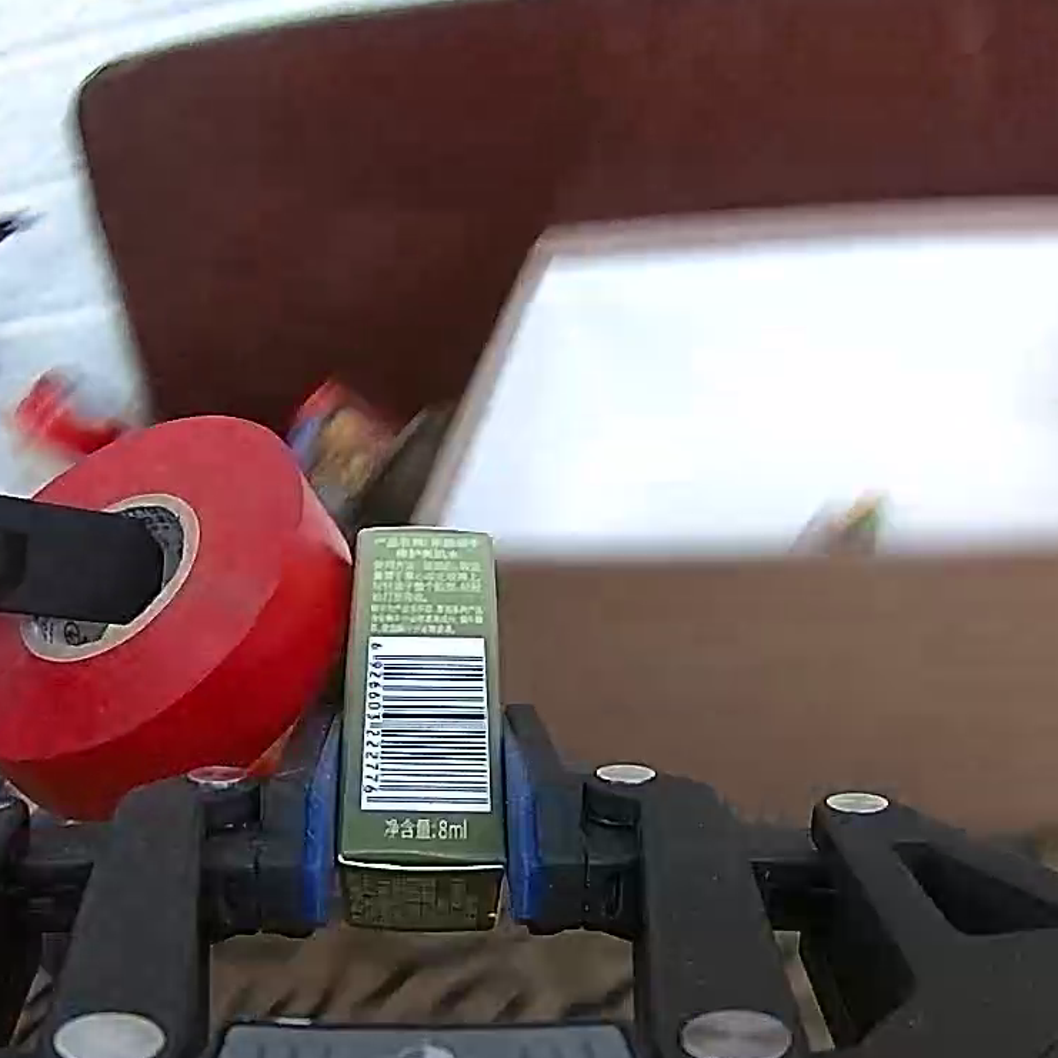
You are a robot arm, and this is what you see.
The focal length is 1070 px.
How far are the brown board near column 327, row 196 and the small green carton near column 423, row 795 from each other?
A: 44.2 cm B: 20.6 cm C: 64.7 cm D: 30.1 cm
A
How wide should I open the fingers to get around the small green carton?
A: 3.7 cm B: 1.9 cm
B
